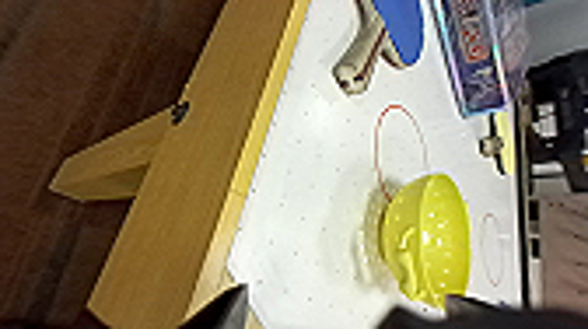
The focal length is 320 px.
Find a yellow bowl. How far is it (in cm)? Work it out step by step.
Pixel: (414, 232)
Edges: (427, 176), (427, 302)
Size in pixels = 302 - 176 = 126 px
Actual size: about 10.1 cm
Distance from the camera = focal length * actual size / size in pixels = 320 * 10.1 / 126 = 25.7 cm
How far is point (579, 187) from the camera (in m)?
1.943
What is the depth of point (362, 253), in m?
0.284
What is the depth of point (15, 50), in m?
0.746
